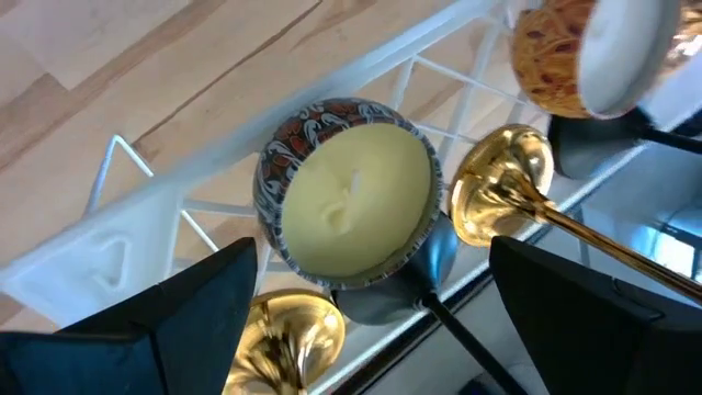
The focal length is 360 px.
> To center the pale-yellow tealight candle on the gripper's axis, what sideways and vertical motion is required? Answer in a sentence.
The end effector points straight at the pale-yellow tealight candle after shifting 0.008 m left and 0.015 m up.
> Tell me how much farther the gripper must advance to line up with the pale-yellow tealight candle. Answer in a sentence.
The gripper's remaining advance to be level with the pale-yellow tealight candle is 0.015 m.
